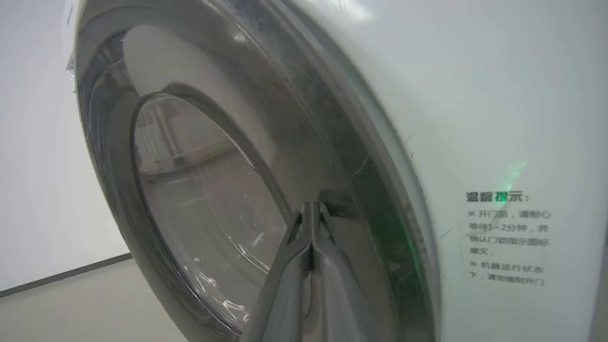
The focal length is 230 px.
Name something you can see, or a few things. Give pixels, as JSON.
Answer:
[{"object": "white washing machine", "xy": [475, 95]}, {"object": "glossy black-rimmed round glass door", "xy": [332, 142]}]

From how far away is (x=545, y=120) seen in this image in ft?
0.211
